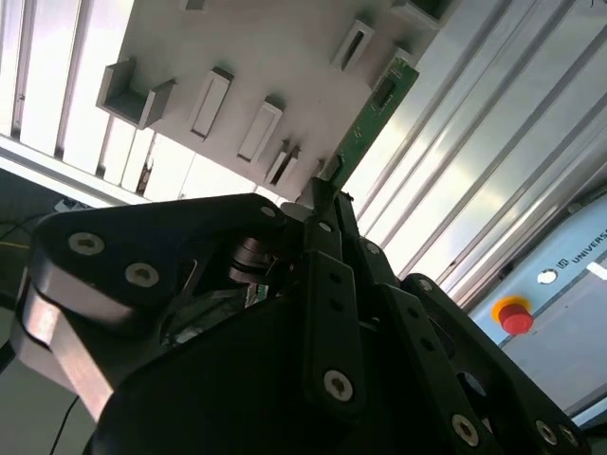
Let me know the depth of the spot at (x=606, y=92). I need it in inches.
11.8
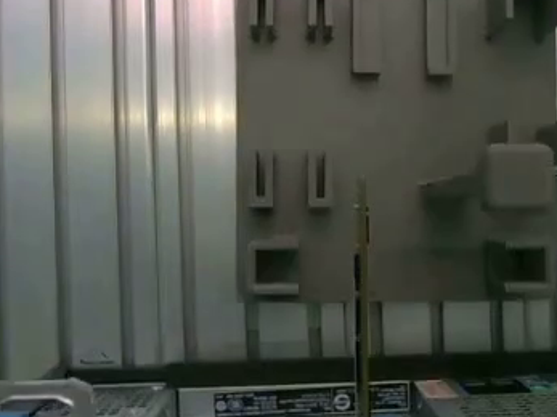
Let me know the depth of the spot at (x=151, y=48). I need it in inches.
16.4
